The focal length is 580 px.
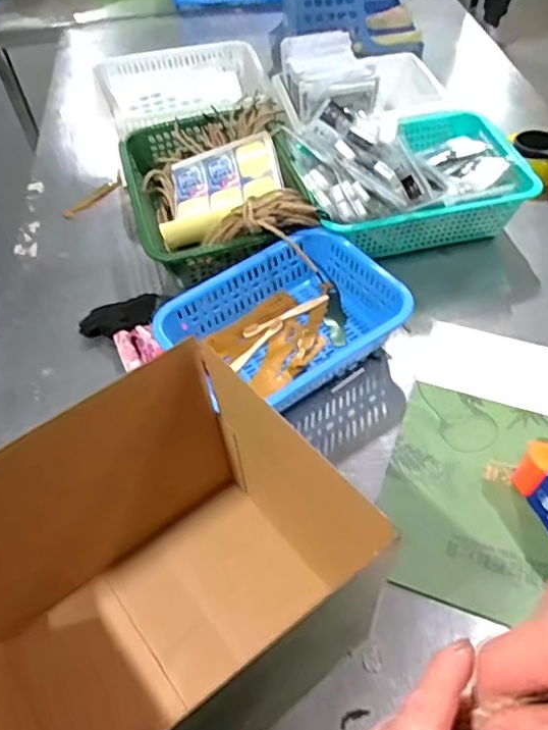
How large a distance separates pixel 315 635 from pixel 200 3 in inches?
63.36

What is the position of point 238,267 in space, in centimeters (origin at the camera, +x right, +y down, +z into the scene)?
(-5.2, -14.3, 84.8)

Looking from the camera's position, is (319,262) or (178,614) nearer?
(178,614)

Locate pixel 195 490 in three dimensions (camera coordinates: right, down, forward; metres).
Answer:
(-0.094, 0.150, 0.689)

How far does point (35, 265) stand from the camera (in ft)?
3.254

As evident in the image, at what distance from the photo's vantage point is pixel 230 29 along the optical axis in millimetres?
1494

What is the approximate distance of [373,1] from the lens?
1.319 metres

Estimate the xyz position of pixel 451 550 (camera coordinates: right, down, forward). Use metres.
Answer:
(0.200, 0.208, 0.650)

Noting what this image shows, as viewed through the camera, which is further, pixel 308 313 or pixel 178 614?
pixel 308 313

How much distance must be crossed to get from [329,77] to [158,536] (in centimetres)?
76.2

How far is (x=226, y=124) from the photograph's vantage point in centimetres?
107.1

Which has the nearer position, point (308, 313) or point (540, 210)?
point (308, 313)

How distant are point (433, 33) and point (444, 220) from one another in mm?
809

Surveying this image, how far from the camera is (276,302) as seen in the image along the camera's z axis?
87.9 cm

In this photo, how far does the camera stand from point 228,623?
2.049ft

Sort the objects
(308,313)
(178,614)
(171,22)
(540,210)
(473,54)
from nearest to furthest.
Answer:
1. (178,614)
2. (308,313)
3. (540,210)
4. (473,54)
5. (171,22)

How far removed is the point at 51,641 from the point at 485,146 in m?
0.950

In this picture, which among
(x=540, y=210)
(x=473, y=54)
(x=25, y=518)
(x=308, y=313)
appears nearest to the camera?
(x=25, y=518)

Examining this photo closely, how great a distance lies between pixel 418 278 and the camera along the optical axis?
36.03 inches

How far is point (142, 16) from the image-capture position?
64.78 inches

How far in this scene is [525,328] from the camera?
0.845 m

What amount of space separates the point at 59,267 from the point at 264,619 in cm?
67.0

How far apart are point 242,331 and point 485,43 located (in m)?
1.071
